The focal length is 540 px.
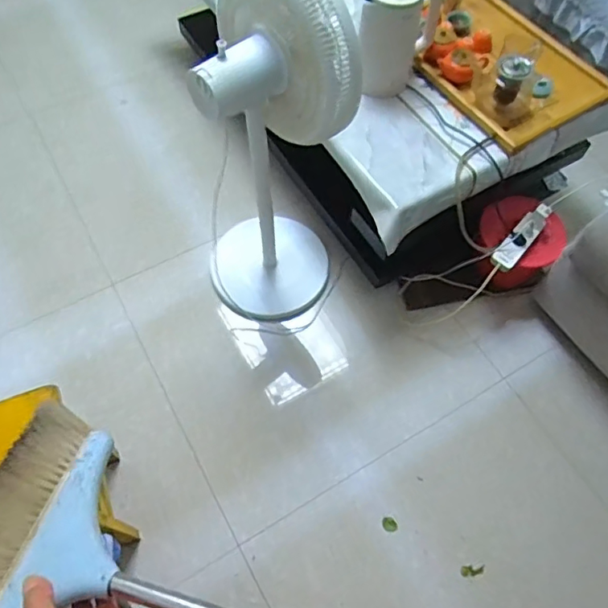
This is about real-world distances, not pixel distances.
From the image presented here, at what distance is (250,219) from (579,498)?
1077 mm

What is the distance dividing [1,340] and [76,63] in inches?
44.54

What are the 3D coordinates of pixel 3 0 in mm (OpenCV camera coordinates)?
(-1177, -1190, 2081)

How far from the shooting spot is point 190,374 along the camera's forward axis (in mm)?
1406

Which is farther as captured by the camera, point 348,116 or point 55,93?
point 55,93

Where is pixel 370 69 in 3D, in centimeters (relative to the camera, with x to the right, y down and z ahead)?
(16.0, -56.6, 129.0)

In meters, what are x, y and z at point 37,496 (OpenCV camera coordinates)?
(-0.276, 0.199, 0.561)

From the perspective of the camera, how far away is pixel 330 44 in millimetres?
870

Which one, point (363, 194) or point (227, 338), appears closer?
point (363, 194)

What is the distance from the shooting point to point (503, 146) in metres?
1.272

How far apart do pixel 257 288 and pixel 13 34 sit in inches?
58.39

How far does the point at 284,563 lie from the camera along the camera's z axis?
48.61 inches

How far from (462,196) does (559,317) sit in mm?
491

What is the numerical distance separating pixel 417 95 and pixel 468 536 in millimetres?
1076

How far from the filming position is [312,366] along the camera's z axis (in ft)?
7.000

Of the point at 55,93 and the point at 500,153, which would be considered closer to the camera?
the point at 500,153

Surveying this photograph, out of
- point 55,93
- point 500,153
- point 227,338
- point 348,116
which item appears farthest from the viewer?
point 55,93

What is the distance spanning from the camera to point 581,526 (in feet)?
4.285

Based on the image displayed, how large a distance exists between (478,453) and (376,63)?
100.1cm

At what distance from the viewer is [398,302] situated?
153.1 cm

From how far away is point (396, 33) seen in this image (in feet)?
4.034

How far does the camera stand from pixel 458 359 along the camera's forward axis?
1.488 metres

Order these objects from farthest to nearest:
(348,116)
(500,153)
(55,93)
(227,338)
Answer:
1. (55,93)
2. (227,338)
3. (500,153)
4. (348,116)
